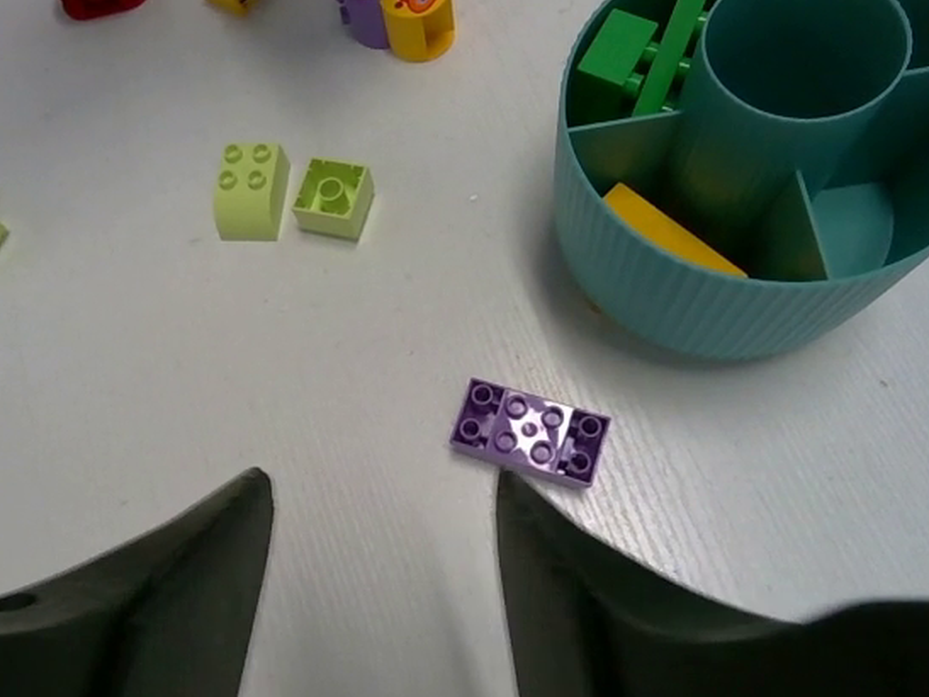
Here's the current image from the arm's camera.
If this photo were flipped upside down, would the purple brick at pixel (518, 430) appear above the yellow block at pixel (420, 22)? -> Yes.
With col = 1 - int(2 * x / width), which index would the round teal ribbed plastic bowl at pixel (688, 308) get, column 1 or column 0? -> Column 0.
Nudging the purple brick at pixel (518, 430) sideways with fingers on its left side in the camera's view: away from the gripper or toward the gripper? -> Away from the gripper.
If this photo were cut into a left photo and a right photo, which one, right or left, would the round teal ribbed plastic bowl at pixel (688, 308) mostly fit into? -> Right.
